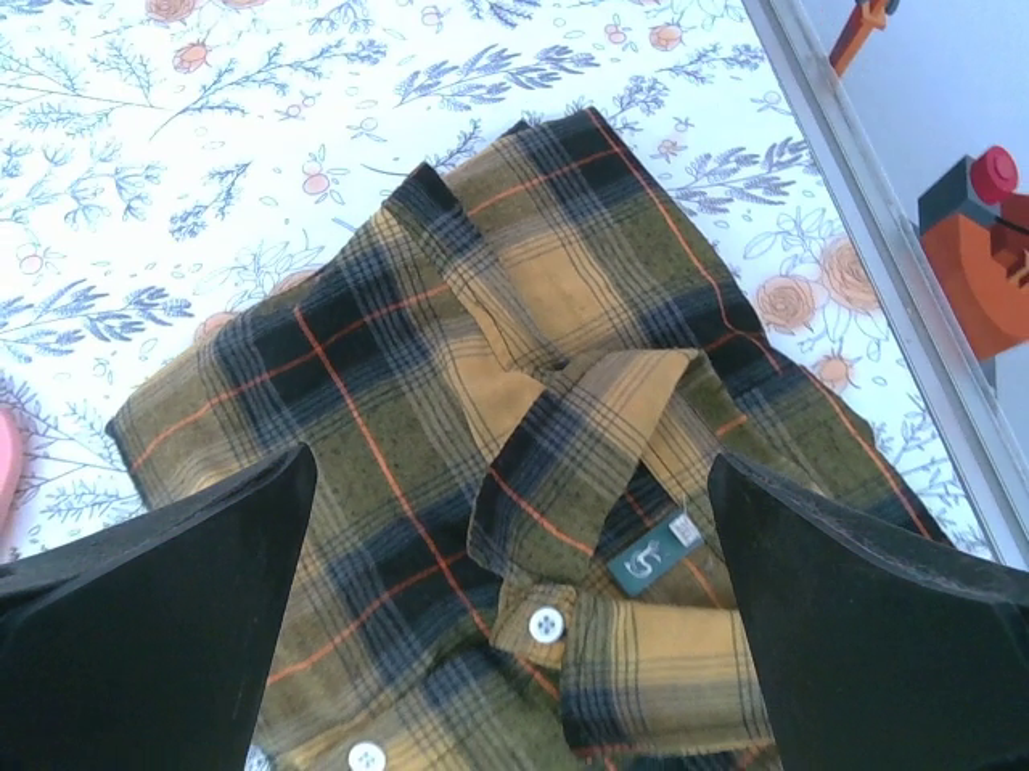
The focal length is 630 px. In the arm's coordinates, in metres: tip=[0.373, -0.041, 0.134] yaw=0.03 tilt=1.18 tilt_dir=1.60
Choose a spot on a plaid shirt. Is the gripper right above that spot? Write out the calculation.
Plaid shirt: at (532, 402)
Spot straight below the gripper: (517, 504)
Gap right in the image ≈ 0.006 m
Gap up in the image ≈ 0.036 m
Image right, in the arm's axes = (cos(yaw), sin(yaw)) = (cos(0.03), sin(0.03)) = (1.000, 0.030)
Image up, in the arm's axes = (-sin(yaw), cos(yaw)) = (-0.030, 1.000)
Move = gap right × image right + gap up × image up = 0.006 × (1.000, 0.030) + 0.036 × (-0.030, 1.000) = (0.005, 0.036) m
Goal = tip + move = (0.373, -0.041) + (0.005, 0.036) = (0.378, -0.005) m
Length of the move = √(0.005² + 0.036²) = 0.036 m
Lined up (within 0.02 m)? 0.036 ≥ 0.02, so no
